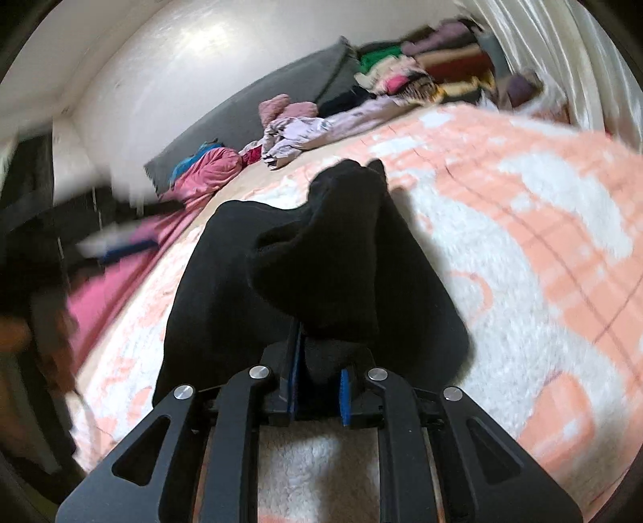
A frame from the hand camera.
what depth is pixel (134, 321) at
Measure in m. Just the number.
0.40

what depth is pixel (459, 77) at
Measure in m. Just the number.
1.02

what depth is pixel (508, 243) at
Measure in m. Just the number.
0.13

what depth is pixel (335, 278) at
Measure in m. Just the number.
0.10

